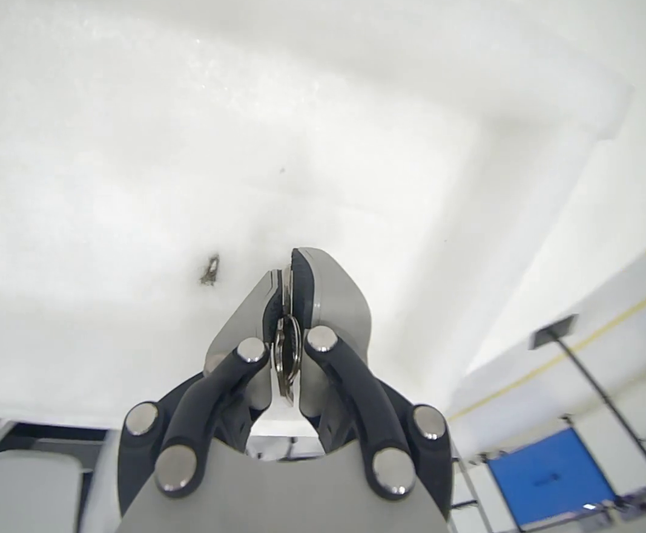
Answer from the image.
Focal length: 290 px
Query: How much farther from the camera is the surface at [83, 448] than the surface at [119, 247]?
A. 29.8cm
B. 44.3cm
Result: A. 29.8cm
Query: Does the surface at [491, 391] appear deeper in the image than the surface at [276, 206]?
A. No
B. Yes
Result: B. Yes
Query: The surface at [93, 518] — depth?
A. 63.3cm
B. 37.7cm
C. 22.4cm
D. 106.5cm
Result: B. 37.7cm
